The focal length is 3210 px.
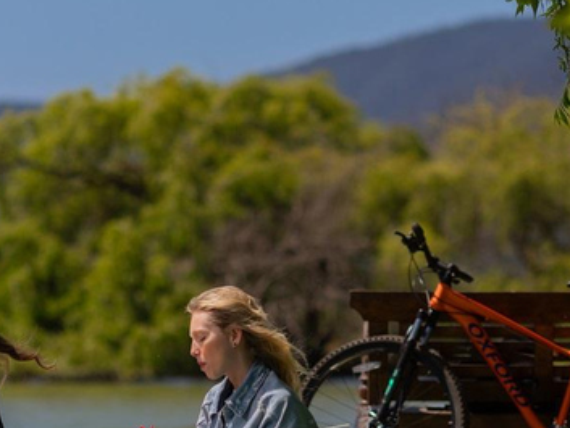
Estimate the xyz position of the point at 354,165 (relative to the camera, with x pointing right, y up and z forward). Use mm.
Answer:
(1264, 882, 58459)

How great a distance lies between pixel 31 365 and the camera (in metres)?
57.7

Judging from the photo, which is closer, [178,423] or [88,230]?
[178,423]

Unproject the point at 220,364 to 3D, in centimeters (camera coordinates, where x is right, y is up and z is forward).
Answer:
(-23, -53, 1143)

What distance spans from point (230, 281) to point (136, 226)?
9.24 meters

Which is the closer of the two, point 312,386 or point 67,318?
point 312,386

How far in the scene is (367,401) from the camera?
15.7 meters

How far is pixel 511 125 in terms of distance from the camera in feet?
223

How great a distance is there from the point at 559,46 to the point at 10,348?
332cm

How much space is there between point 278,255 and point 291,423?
4479cm

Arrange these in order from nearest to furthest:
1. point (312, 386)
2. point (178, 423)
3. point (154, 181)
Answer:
point (312, 386) < point (178, 423) < point (154, 181)

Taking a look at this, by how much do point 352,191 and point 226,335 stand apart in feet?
152

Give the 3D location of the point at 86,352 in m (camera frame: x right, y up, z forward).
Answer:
(-3.68, -2.57, 59.46)

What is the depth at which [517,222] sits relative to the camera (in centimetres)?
5507

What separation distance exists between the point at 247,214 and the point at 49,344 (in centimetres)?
526

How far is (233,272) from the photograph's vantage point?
57.0 meters

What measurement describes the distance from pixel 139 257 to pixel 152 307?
191cm

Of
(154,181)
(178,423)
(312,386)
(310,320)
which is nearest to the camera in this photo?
(312,386)

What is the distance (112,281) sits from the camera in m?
60.3

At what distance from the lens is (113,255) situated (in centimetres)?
6084

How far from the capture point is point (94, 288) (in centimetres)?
6074

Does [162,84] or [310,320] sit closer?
[310,320]

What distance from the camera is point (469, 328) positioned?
49.8 ft
